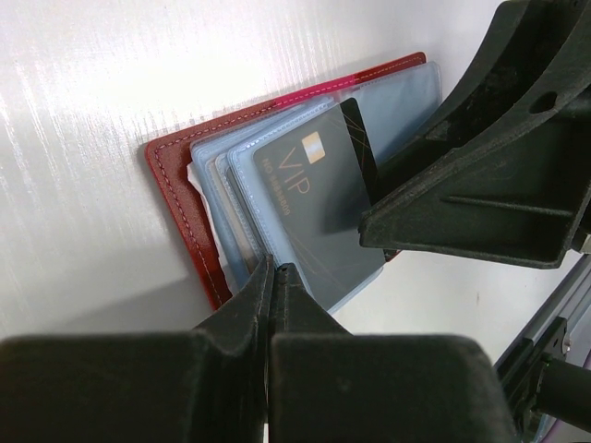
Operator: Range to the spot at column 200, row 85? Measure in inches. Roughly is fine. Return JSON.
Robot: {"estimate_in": 5}
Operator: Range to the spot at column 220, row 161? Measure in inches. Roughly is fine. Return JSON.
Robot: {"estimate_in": 5}
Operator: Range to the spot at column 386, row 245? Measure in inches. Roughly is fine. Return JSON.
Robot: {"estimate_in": 6}
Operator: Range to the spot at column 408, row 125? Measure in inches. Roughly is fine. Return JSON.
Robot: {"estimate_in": 7}
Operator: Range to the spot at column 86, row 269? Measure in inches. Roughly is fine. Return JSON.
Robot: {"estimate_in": 5}
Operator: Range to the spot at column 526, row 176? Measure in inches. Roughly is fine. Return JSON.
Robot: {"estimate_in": 5}
